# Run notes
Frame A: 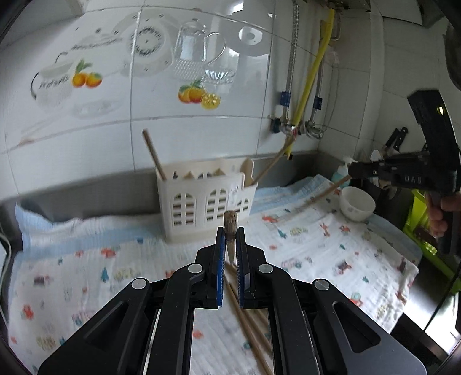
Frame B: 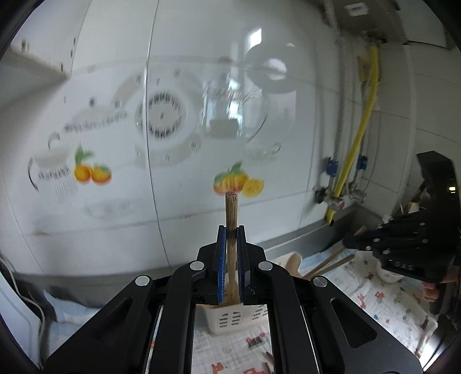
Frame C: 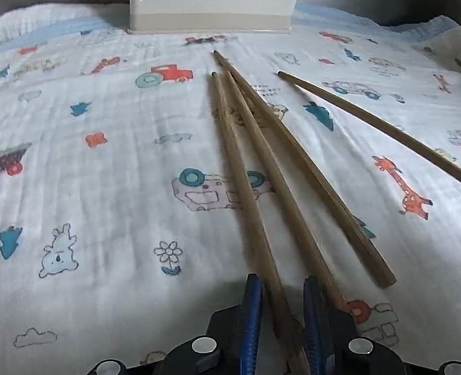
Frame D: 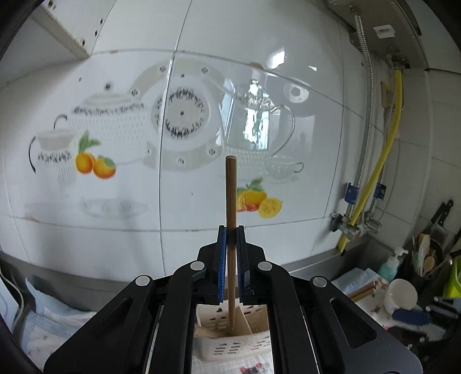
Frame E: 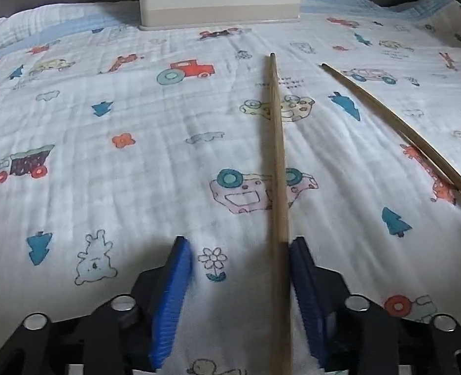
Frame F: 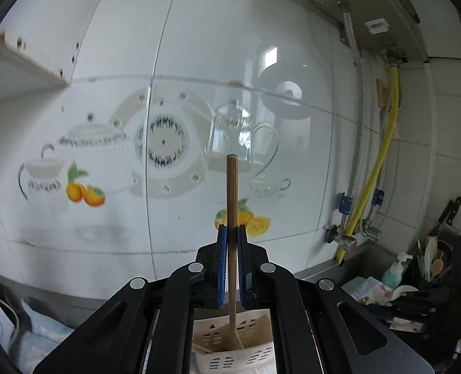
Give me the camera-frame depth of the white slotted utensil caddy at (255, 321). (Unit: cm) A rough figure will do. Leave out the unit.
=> 26
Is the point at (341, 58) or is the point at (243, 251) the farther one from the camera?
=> point at (341, 58)
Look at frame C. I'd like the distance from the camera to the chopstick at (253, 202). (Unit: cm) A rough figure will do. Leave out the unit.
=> 15
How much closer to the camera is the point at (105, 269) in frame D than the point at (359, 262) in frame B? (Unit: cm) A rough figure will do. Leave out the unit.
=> 20
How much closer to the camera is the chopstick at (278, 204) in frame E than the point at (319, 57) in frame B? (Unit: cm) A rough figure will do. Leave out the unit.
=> 15
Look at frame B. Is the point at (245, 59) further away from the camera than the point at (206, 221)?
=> No
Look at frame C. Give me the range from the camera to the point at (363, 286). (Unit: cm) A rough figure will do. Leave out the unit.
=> 13
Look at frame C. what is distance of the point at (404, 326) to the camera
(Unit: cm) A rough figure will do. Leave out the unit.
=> 11
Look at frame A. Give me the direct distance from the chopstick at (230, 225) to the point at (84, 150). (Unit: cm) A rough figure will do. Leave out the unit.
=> 35
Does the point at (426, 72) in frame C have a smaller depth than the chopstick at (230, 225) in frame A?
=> No
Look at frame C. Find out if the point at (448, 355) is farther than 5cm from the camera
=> Yes
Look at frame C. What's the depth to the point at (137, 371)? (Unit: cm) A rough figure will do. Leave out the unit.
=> 7
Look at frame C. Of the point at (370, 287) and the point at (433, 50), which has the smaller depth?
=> point at (370, 287)
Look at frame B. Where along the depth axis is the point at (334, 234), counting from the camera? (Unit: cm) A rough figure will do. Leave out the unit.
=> 51
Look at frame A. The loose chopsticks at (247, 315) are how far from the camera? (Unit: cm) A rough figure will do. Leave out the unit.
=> 22
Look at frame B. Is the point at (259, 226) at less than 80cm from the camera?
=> Yes
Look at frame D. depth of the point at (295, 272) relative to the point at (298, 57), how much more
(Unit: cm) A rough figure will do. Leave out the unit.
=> 11
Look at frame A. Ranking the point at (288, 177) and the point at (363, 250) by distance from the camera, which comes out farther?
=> point at (288, 177)
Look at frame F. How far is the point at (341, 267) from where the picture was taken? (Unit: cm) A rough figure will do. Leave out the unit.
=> 43
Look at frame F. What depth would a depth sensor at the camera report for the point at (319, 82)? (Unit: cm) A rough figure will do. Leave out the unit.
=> 29
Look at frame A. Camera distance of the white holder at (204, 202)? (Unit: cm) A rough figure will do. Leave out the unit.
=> 32
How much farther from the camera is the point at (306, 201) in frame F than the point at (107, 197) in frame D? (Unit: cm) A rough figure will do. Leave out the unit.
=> 15
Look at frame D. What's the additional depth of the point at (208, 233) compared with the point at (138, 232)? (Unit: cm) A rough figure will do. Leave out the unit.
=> 4
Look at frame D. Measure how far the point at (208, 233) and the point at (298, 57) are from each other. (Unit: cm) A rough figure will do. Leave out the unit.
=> 33
